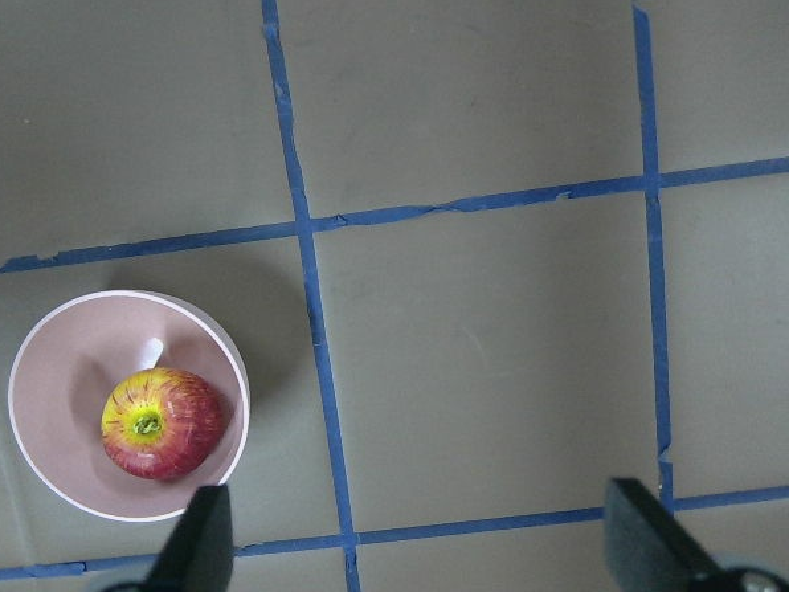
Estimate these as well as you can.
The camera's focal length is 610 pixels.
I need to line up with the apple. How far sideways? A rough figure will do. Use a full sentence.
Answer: The left/right displacement of the apple relative to the tool tip is 14 centimeters left.
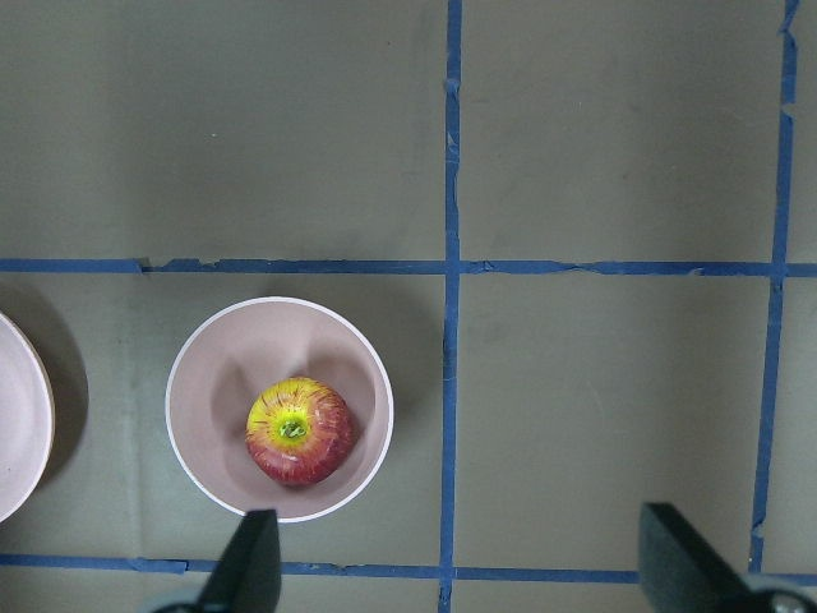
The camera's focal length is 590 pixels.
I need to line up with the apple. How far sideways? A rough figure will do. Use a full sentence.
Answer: The left/right displacement of the apple relative to the tool tip is 9 centimeters left.
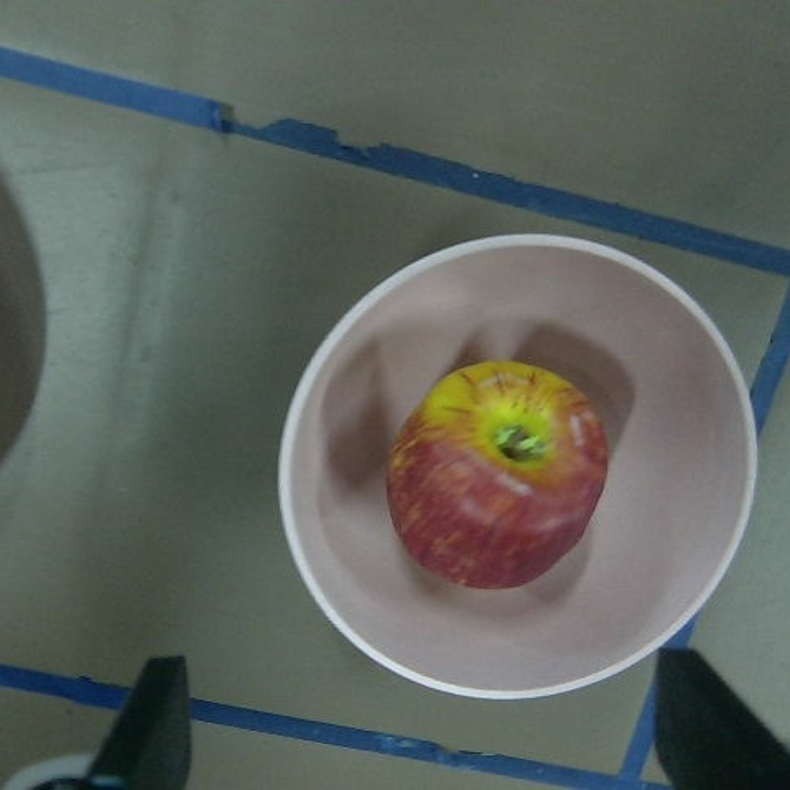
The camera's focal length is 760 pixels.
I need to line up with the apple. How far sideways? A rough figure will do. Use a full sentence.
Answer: The left/right displacement of the apple relative to the tool tip is 3 centimeters right.
